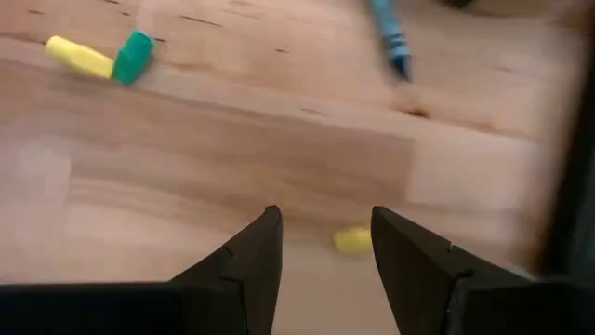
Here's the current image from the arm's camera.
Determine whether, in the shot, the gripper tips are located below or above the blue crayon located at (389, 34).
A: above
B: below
B
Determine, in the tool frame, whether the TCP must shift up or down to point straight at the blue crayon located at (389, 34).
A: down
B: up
B
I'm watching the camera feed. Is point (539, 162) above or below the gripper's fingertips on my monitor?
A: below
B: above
B
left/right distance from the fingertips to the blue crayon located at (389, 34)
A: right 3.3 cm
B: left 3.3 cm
A
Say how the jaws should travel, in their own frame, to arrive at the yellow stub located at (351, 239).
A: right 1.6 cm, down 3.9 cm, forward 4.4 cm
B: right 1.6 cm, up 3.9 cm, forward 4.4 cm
A
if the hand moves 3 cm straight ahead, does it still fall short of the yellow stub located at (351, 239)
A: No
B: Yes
B
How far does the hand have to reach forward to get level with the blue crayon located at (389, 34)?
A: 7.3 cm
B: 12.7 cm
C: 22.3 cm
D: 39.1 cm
A
